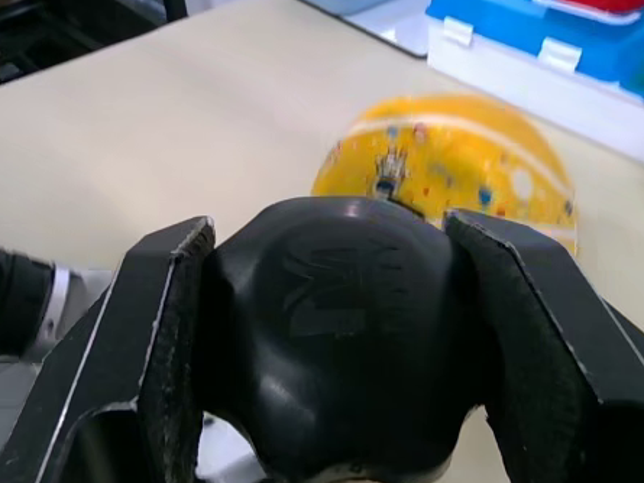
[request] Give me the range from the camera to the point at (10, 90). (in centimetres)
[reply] Around 70.0 centimetres.
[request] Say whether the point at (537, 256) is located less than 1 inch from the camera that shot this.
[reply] No.
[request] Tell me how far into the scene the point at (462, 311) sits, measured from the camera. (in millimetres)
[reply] 84 millimetres or so.
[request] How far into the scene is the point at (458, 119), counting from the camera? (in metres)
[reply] About 0.329 metres.
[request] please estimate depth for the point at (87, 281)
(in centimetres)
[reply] Around 33.6 centimetres.
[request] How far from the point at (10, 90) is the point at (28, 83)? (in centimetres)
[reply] They're about 2.5 centimetres apart.
